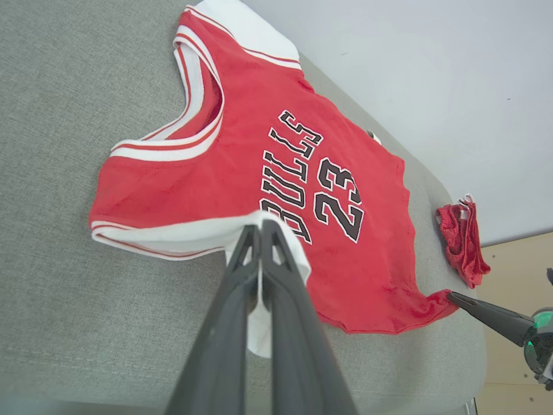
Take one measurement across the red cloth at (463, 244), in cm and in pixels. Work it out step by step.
True size ~ 16.2 cm
Edge pixels: (454, 204), (474, 287)
Size in pixels = sqrt((474 - 454)**2 + (287 - 204)**2) = 85 px
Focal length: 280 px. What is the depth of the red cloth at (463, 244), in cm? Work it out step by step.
Depth = focal length * true size / size in pixels = 280 * 16.2 / 85 = 53.4 cm
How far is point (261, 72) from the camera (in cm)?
31.2
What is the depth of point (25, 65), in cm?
17.9
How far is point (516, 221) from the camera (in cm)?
106.0
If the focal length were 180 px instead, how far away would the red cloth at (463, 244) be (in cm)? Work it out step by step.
Depth = focal length * true size / size in pixels = 180 * 16.2 / 85 = 34.3 cm
